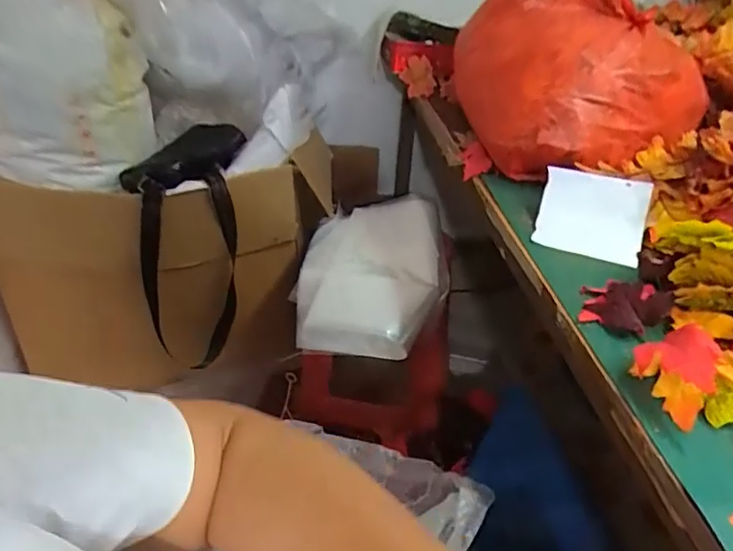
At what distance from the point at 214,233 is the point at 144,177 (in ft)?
0.550

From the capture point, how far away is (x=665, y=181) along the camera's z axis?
801 millimetres

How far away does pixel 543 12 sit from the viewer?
961mm

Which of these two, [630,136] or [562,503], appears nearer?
[630,136]

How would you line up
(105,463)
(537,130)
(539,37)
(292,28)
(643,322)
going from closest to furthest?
(105,463) < (643,322) < (537,130) < (539,37) < (292,28)

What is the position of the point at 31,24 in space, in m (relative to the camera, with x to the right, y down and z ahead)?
(-0.556, -0.416, 0.929)

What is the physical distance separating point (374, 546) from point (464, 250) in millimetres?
1550

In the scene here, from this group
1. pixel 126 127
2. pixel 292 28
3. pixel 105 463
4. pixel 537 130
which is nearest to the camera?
pixel 105 463

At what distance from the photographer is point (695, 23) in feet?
4.551

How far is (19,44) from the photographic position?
3.078ft

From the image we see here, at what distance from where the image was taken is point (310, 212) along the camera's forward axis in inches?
49.84

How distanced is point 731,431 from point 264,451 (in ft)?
1.463

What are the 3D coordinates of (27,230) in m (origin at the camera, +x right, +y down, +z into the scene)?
(-0.688, -0.091, 1.137)

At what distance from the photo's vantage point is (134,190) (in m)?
1.066

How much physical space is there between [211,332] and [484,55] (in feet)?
2.710

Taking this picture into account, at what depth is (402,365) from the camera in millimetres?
1382

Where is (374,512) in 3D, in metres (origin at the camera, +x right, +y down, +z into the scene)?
(0.004, 0.108, 0.254)

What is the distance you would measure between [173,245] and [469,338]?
967mm

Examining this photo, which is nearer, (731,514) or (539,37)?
(731,514)

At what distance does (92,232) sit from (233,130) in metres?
0.346

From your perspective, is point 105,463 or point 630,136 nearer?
point 105,463

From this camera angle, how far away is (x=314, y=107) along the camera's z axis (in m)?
1.363

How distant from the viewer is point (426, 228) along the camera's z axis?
1198 millimetres
